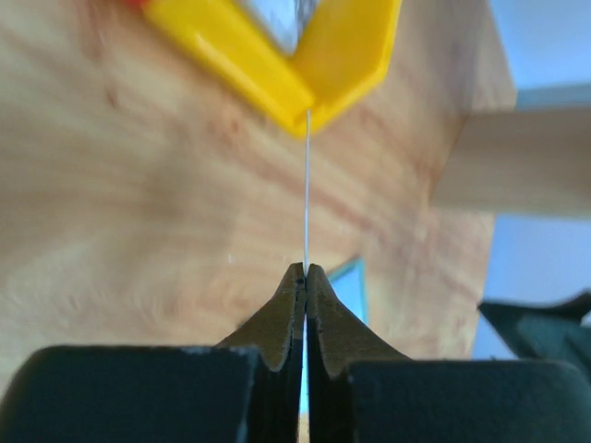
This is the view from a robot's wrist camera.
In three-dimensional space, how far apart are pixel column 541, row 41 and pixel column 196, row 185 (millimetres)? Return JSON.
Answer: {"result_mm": 758}
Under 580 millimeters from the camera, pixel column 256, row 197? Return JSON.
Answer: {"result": true}
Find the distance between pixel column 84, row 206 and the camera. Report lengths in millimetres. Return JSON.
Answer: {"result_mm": 188}
